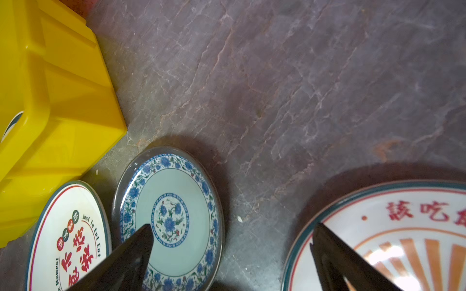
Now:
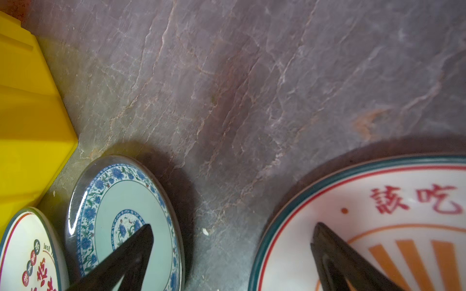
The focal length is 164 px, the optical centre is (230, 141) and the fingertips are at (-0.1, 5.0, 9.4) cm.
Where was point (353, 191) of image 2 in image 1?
[373, 204]
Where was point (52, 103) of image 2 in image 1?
[108, 94]
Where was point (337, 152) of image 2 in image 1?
[359, 167]
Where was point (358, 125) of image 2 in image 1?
[378, 150]
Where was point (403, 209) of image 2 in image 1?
[409, 217]
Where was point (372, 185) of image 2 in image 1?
[389, 200]
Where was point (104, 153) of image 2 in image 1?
[151, 143]
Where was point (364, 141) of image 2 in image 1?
[381, 162]
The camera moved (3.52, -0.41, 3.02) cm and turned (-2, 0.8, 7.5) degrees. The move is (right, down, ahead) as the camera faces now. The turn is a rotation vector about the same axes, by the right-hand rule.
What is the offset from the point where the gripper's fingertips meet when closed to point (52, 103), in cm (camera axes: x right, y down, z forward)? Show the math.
Match in image 1: (108, 94)
Lens distortion: small
With the camera's turn undone = (108, 94) rotated by (2, -0.8, -7.5) degrees = (98, 104)
Parallax in x = 98 - 52 = 46 px
Pixels from centre = 98 - 230 = -132 px
Depth = (focal length * move right - pixels from centre * move ahead) / parallax = (164 * 3.52 - (-132) * 3.02) / 46 = (577.28 - (-398.64)) / 46 = 975.92 / 46 = 21.2 cm
Right of the camera ≈ -23.1 cm
Down from the camera ≈ -4.6 cm
From the fingertips = (right, down, depth) - fingertips = (-23.1, -4.6, 21.2) - (-0.1, 5.0, 9.4) = (-23.0, -9.6, 11.8) cm
Between the fingers? no
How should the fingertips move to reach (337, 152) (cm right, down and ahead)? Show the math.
Match in image 1: (359, 167)
Lens distortion: small
With the camera's turn undone = (359, 167) rotated by (2, -0.8, -7.5) degrees = (357, 144)
Parallax in x = 357 - 337 = 20 px
Pixels from centre = 357 - 230 = 127 px
Depth = (focal length * move right - pixels from centre * move ahead) / parallax = (164 * 3.52 - 127 * 3.02) / 20 = (577.28 - 383.54) / 20 = 193.74 / 20 = 9.7 cm
Right of the camera = (x - centre x) * depth / focal length = (337 - 230) * 9.7 / 164 = 6.3 cm
Down from the camera = (y - centre y) * depth / focal length = (152 - 141) * 9.7 / 164 = 0.7 cm
From the fingertips = (right, down, depth) - fingertips = (6.3, 0.7, 9.7) - (-0.1, 5.0, 9.4) = (6.4, -4.3, 0.3) cm
Between the fingers? no
